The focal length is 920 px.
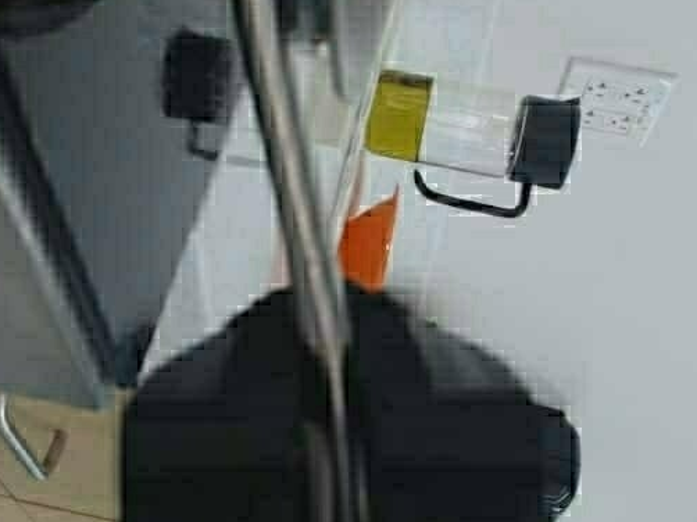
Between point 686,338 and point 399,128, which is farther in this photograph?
point 686,338

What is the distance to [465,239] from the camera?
1.48m

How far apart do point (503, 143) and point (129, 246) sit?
764 mm

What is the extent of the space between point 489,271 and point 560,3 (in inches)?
20.68

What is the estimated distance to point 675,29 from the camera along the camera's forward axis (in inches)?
44.48

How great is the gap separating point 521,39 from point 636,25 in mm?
142

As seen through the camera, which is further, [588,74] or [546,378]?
[546,378]

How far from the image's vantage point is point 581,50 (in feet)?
3.85

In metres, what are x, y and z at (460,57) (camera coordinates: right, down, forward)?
(0.147, -0.268, 1.205)

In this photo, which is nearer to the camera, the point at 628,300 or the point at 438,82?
the point at 438,82

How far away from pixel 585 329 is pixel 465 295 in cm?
22.5

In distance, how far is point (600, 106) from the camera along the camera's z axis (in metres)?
1.24

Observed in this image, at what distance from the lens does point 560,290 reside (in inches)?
60.62

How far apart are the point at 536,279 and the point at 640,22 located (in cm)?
51.6

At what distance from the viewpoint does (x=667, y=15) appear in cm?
111.9

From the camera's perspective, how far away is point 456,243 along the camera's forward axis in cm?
148.8

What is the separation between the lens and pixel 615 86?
1.21 meters

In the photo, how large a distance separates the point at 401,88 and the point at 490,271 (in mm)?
653

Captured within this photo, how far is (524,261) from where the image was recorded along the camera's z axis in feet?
4.92

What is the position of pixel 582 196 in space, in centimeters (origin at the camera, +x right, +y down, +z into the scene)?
(35.0, -9.7, 136.7)

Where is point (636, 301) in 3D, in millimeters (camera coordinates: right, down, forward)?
(484, 69, 1530)
